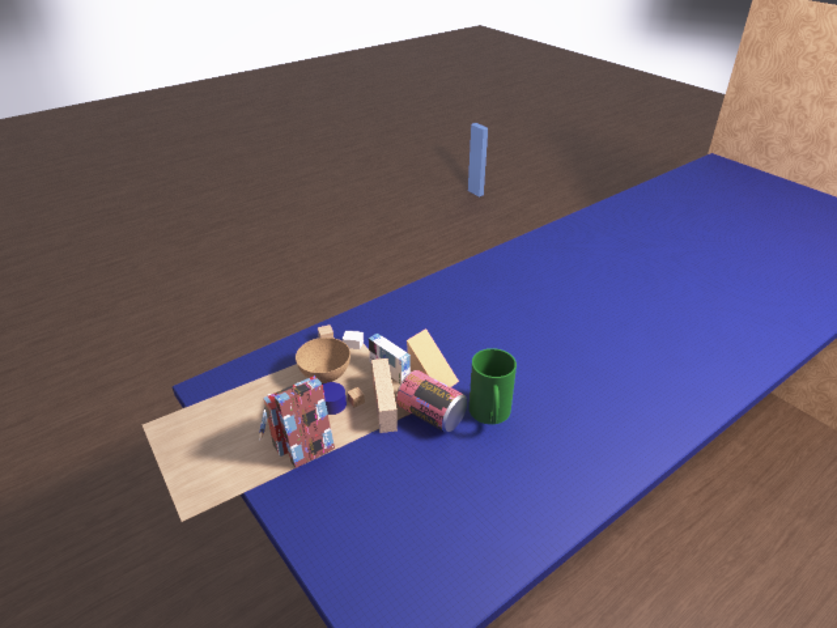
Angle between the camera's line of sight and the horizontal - 37°
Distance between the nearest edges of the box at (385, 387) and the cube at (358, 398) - 2.0 cm
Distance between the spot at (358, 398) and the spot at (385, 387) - 6.3 cm
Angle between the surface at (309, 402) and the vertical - 10°
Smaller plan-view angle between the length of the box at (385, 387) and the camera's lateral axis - 81°
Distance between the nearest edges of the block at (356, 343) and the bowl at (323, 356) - 3.9 cm
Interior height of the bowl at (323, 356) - 4.9 cm
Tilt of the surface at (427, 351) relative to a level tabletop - 40°
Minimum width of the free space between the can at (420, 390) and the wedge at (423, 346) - 2.4 cm
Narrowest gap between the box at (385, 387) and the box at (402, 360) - 0.8 cm
